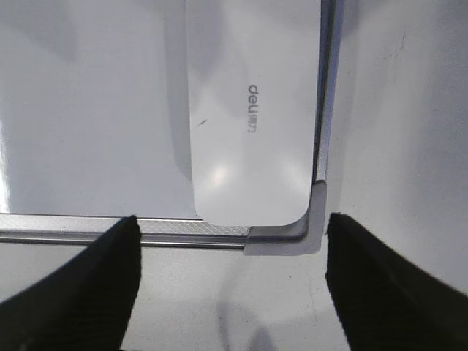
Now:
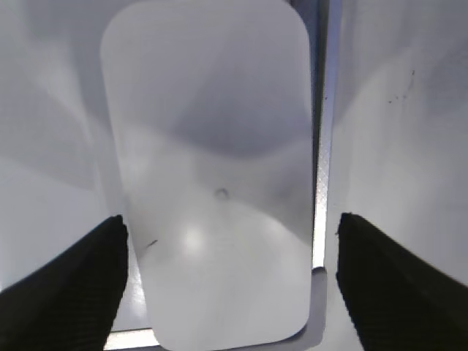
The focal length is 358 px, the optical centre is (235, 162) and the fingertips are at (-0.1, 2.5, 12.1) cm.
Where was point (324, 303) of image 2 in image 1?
[323, 209]
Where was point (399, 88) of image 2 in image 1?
[393, 48]
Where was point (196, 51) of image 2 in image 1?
out of view
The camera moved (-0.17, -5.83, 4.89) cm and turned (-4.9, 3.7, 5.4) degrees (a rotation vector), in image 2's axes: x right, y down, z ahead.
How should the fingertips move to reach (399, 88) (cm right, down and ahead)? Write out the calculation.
Match in image 1: (393, 48)
Lens distortion: small
With the camera's turn undone = (393, 48) rotated by (4.9, -3.7, -5.4) degrees = (358, 3)
Parallax in y = 3 − 88 = -85 px
Pixels from centre = 3 − 162 = -159 px
Depth = (focal length × move down − pixels from centre × move ahead) ÷ parallax = (358 × (-5.83) − (-159) × 4.89) ÷ (-85) = (-2087.14 − (-777.51)) ÷ (-85) = -1309.63 ÷ (-85) = 15.4 cm
Right of the camera = (x − centre x) × depth ÷ focal length = (399 − 235) × 15.4 ÷ 358 = 7.1 cm
Down from the camera = (y − centre y) × depth ÷ focal length = (88 − 162) × 15.4 ÷ 358 = -3.2 cm
From the fingertips = (right, down, depth) − fingertips = (7.1, -3.2, 15.4) − (-0.1, 2.5, 12.1) = (7.2, -5.7, 3.3) cm
Would closing now pinch that exact spot? no
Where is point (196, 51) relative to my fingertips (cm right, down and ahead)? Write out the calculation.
Match in image 1: out of view, so can't triangulate
Estimated depth ≈ 10.4 cm
Right of the camera = (x − centre x) × depth ÷ focal length = (196 − 235) × 10.4 ÷ 358 = -1.1 cm
Down from the camera = (y − centre y) × depth ÷ focal length = (51 − 162) × 10.4 ÷ 358 = -3.2 cm
From the fingertips = (right, down, depth) − fingertips = (-1.1, -3.2, 10.4) − (-0.1, 2.5, 12.1) = (-1.0, -5.7, -1.7) cm
Would closing now pinch that exact spot? no
